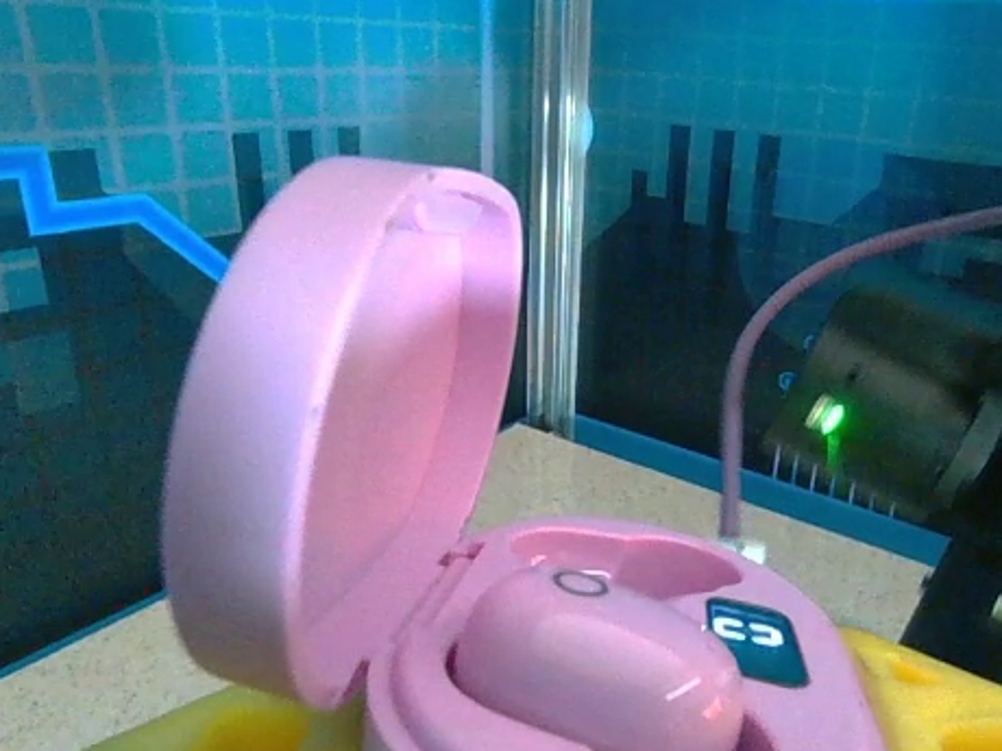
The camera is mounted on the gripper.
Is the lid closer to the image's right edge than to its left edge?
no

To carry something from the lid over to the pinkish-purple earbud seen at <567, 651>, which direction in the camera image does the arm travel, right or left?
right

